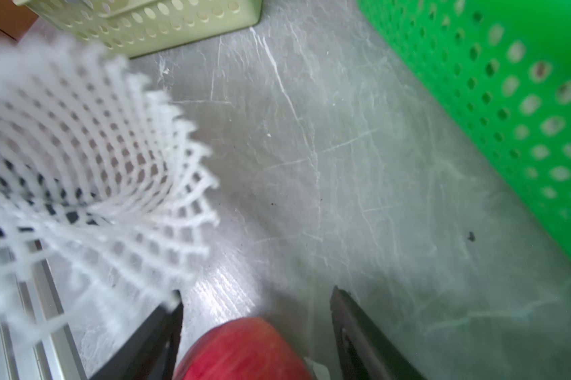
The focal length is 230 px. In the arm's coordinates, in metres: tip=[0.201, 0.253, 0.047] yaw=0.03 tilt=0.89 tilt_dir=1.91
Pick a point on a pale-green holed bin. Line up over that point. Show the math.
Pale-green holed bin: pixel (144, 15)
Going straight down, the gripper lands at: (281, 294)
Offset right in the image ≈ -0.105 m
Offset up in the image ≈ 0.204 m
Image right, in the arm's axes = (cos(yaw), sin(yaw)) = (cos(0.03), sin(0.03)) = (1.000, 0.030)
Image up, in the arm's axes = (-sin(yaw), cos(yaw)) = (-0.030, 1.000)
Move = offset right * image right + offset up * image up = -0.105 * (1.000, 0.030) + 0.204 * (-0.030, 1.000) = (-0.111, 0.201) m
Target = tip + move = (0.201, 0.253) + (-0.111, 0.201) = (0.090, 0.454) m
Length of the move = sqrt((-0.111)^2 + 0.201^2) = 0.230 m
Lined up before moving (within 0.02 m)? 0.230 >= 0.02, so no
